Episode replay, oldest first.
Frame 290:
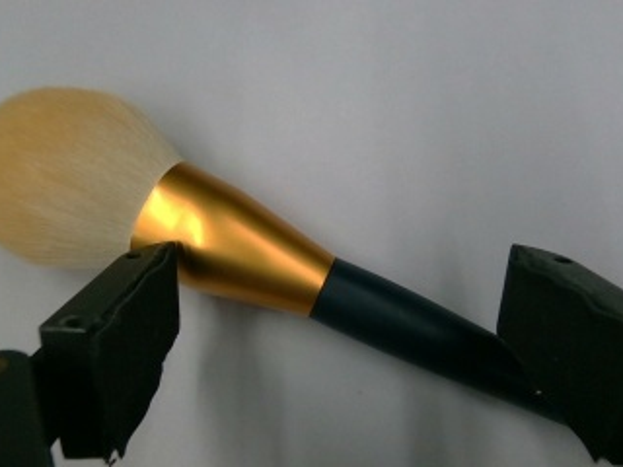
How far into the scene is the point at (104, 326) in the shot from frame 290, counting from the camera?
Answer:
About 6.0 cm.
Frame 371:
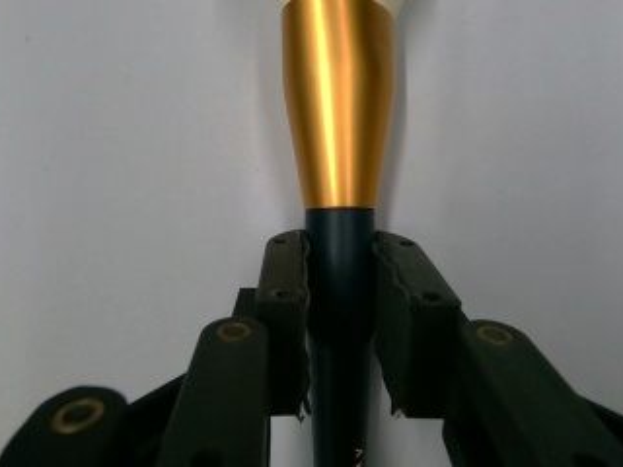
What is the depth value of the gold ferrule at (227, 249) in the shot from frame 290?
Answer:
About 9.4 cm.
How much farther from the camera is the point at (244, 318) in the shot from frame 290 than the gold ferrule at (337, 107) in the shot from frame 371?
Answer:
3.4 cm.
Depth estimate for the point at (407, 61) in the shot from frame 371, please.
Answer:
About 12.0 cm.
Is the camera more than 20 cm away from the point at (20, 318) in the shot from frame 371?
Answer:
No.
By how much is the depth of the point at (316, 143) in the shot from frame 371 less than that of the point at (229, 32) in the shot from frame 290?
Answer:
5.7 cm.
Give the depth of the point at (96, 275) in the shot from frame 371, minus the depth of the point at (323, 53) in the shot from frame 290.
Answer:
-2.8 cm.
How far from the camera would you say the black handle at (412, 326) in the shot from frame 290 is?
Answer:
About 10.1 cm.
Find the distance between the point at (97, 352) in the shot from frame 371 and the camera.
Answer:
About 11.1 cm.
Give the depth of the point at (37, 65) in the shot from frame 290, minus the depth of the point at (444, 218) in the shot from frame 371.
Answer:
2.1 cm.
